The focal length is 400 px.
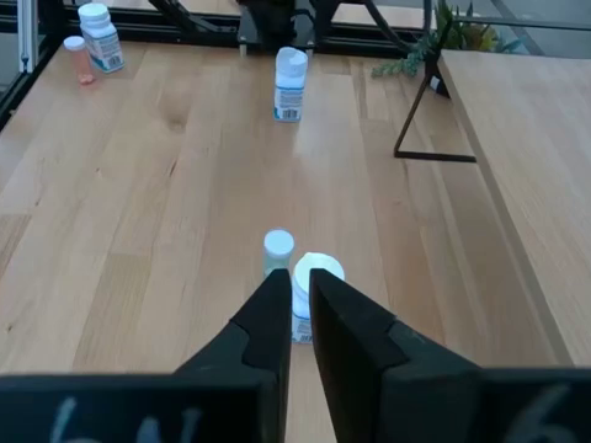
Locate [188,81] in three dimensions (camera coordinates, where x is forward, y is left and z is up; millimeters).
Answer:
(585, 161, 210)

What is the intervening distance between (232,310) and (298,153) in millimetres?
231

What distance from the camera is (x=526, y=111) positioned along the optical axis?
0.36 metres

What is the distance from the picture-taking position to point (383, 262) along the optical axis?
42.3cm

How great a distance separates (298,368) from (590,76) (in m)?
0.39

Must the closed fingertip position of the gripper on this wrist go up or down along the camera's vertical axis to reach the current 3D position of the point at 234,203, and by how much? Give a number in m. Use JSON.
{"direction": "up", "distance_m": 0.038}

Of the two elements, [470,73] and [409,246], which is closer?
[470,73]

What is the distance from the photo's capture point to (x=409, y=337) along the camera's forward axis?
0.07 m

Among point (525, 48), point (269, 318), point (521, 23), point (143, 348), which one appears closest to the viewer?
point (269, 318)

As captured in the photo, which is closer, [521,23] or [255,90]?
[521,23]

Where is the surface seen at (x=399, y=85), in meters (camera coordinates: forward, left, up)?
(0.625, -0.160, 0.211)

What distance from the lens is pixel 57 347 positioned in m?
0.33

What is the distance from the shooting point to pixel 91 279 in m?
0.38

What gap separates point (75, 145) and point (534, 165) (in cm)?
49.5

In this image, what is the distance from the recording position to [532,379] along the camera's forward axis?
0.04 meters

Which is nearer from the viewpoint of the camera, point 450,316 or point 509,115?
point 509,115

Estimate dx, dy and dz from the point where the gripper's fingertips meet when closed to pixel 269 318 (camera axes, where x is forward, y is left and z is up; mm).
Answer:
(-35, 8, -1)

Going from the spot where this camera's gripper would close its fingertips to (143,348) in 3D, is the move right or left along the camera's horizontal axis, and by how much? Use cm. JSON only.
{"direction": "left", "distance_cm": 13.7}

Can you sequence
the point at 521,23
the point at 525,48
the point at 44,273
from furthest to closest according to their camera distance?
the point at 525,48
the point at 521,23
the point at 44,273

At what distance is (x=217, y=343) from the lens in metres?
0.07

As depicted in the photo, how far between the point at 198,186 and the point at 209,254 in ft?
0.32

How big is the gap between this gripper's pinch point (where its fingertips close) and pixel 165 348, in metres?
0.28

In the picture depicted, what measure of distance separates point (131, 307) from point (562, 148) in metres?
0.39

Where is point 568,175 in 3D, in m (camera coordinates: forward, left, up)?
(0.310, -0.204, 0.035)

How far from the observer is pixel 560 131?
343mm

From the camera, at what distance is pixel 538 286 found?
0.25m

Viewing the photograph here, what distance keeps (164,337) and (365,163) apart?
31.8cm
